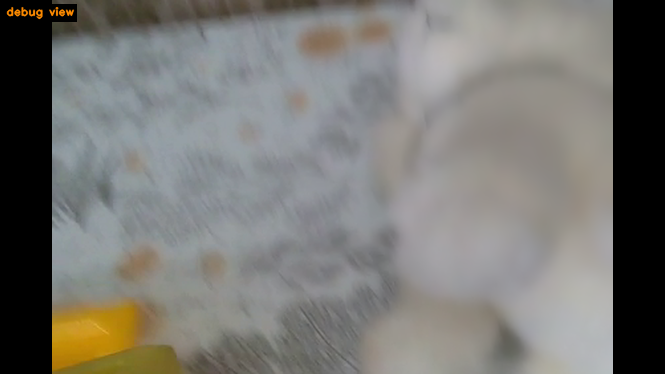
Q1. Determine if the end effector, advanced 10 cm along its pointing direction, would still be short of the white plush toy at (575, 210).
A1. No.

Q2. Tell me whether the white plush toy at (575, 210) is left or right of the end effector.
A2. Right.

